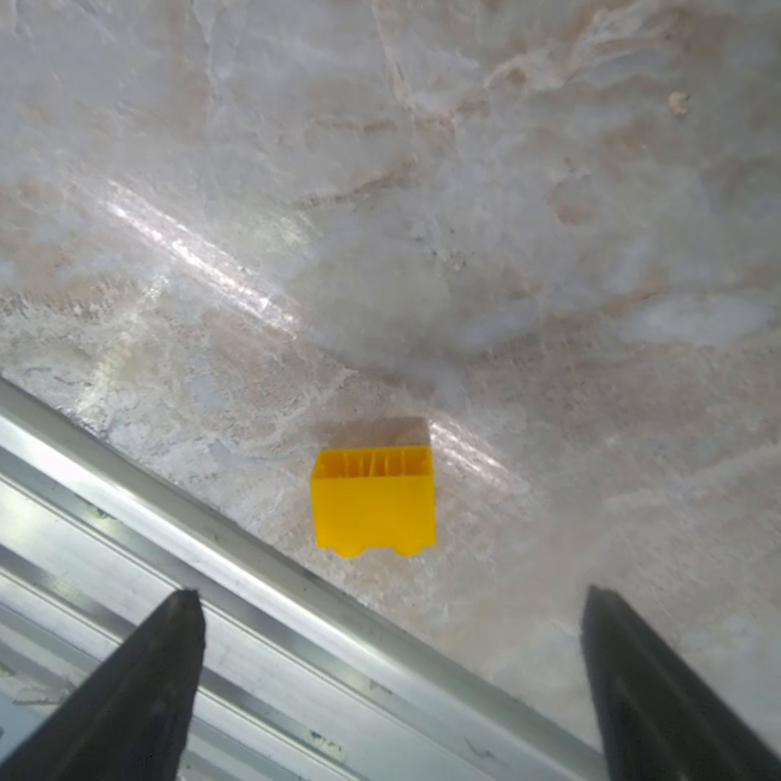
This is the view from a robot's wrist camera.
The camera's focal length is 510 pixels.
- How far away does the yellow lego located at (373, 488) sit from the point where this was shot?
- 128 mm
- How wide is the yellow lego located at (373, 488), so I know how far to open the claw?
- 31 mm
